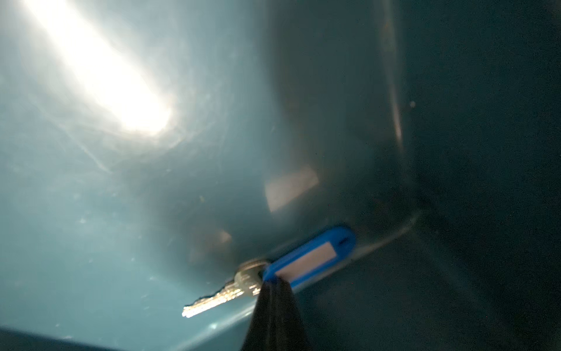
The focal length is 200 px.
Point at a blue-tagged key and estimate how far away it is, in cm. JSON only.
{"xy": [318, 255], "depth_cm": 9.4}
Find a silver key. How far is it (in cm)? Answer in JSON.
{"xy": [246, 283], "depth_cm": 9.7}
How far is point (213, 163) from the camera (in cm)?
6.5
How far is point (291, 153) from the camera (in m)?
0.07
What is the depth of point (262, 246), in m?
0.09
